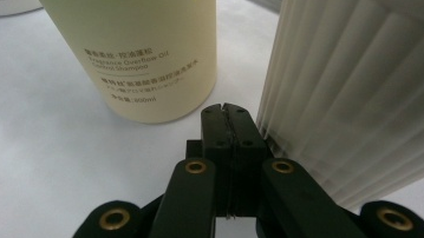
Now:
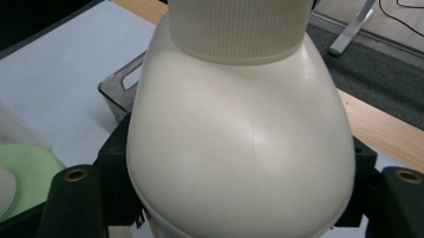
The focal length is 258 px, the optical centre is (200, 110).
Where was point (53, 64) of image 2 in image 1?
out of view
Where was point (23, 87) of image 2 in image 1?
out of view
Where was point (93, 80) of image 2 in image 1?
out of view
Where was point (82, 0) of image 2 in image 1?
out of view
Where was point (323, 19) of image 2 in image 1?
out of view
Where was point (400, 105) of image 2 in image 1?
out of view
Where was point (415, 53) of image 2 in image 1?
out of view
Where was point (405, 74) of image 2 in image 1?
out of view
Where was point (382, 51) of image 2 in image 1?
out of view
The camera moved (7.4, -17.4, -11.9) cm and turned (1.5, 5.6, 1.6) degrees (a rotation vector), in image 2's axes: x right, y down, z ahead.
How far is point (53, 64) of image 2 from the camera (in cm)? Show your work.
In image 1: out of view, so can't triangulate
Estimated depth ≈ 45.9 cm
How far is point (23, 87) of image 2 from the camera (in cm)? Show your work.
In image 1: out of view, so can't triangulate
Estimated depth ≈ 42.8 cm
